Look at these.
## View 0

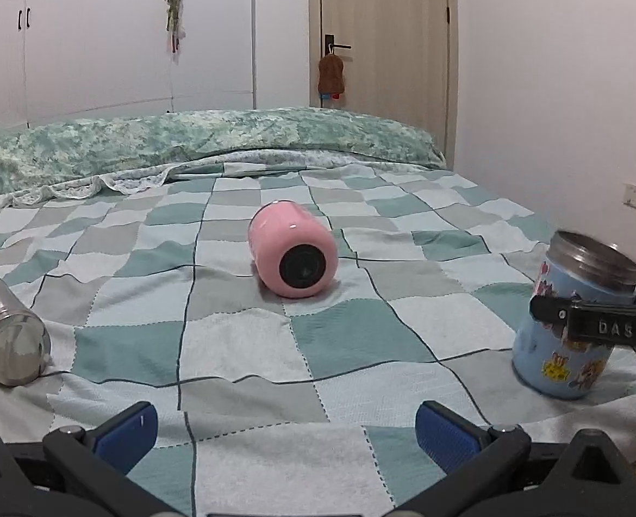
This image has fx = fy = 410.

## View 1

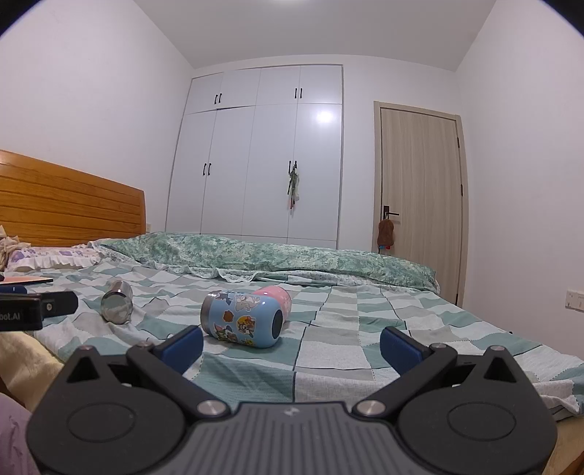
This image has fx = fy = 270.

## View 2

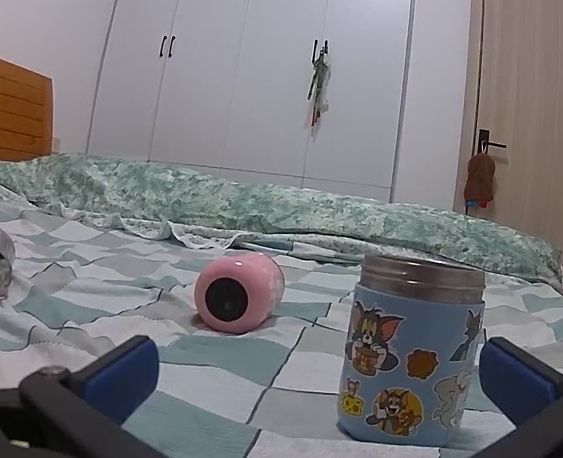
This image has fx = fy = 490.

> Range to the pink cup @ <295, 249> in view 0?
Around 38.0 centimeters
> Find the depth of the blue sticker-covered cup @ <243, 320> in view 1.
Around 37.7 centimeters
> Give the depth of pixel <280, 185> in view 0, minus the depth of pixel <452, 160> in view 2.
-134.8 centimeters
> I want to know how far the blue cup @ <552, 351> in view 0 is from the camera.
Around 24.4 centimeters
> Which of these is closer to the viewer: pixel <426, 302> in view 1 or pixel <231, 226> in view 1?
Pixel <426, 302> in view 1
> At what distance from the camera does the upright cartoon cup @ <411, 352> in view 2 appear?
Around 25.4 centimeters
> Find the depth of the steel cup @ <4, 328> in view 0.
Around 23.5 centimeters
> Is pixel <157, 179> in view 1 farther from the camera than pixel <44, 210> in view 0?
Yes
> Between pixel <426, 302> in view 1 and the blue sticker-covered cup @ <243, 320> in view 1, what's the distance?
Around 59.2 centimeters
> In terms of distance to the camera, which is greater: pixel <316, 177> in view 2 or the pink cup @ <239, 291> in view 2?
Pixel <316, 177> in view 2
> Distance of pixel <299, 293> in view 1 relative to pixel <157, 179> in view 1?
Around 212.1 centimeters
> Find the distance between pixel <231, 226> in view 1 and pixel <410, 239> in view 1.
Around 158.5 centimeters
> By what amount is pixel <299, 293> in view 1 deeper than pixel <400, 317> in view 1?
Around 32.2 centimeters
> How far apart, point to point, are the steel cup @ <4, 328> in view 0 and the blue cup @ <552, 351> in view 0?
Around 39.8 centimeters
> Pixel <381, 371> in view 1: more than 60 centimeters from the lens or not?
No
